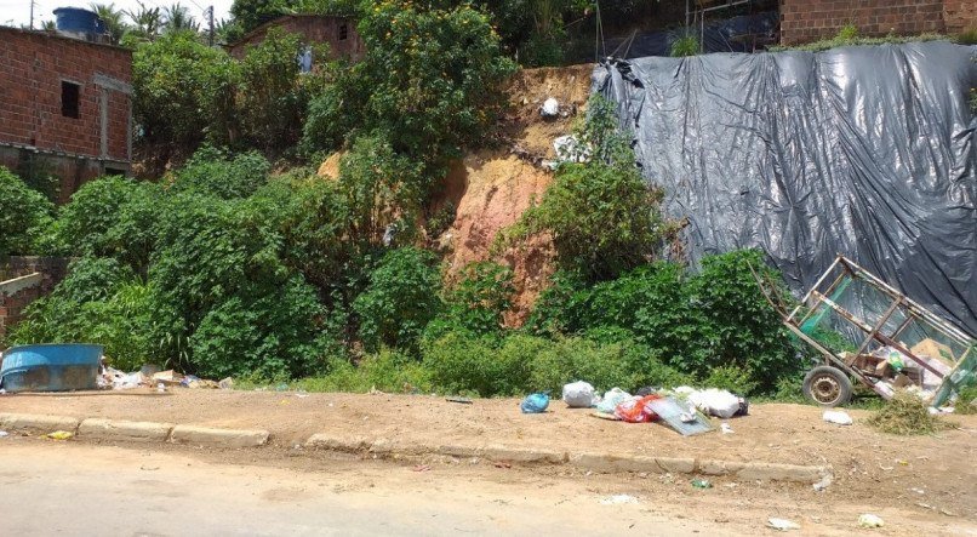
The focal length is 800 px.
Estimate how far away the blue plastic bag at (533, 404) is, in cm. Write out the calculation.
Edge pixels: (520, 403), (549, 403)
Physical span ≈ 31.0 cm
Span in the image = 549 - 520 = 29 px
Distance from the camera = focal length · physical span / span in the image = 800 · 31.0 / 29 = 855.2 cm
